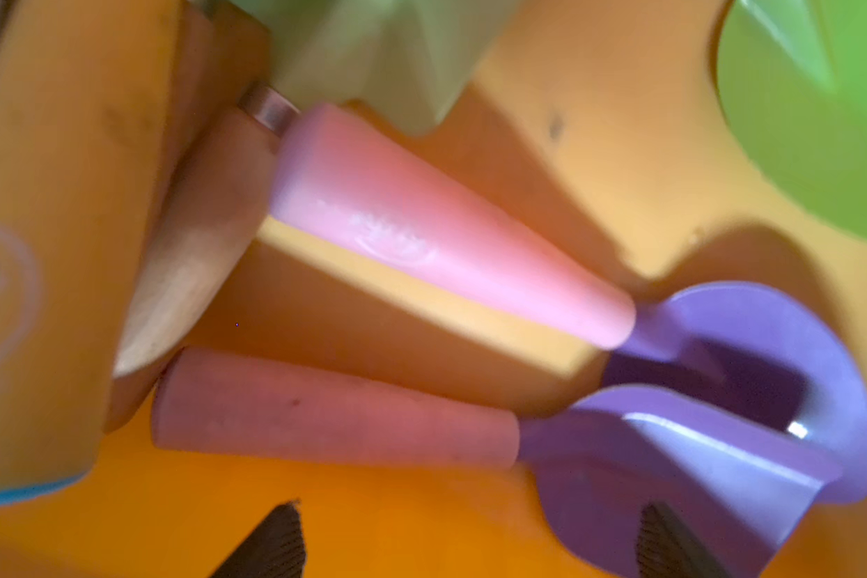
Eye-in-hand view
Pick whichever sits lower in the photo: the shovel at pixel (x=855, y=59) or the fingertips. the fingertips
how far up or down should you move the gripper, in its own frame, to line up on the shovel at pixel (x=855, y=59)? 7.6cm up
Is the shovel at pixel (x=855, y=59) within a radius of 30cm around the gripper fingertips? yes
